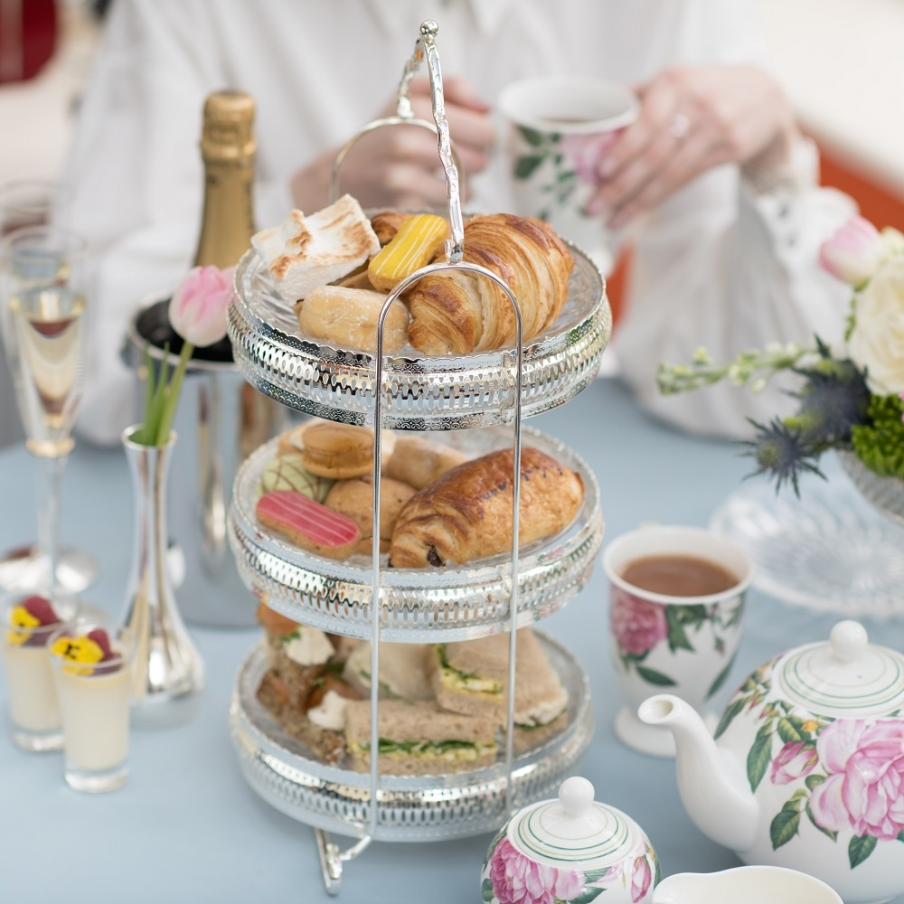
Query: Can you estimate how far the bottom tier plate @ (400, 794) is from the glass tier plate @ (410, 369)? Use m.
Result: 0.26 m
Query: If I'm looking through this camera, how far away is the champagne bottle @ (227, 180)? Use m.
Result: 1.29 m
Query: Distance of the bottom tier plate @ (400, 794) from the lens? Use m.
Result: 1.12 m
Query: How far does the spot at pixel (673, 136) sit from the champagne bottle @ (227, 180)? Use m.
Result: 0.48 m
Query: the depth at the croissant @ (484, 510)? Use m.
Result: 1.07 m
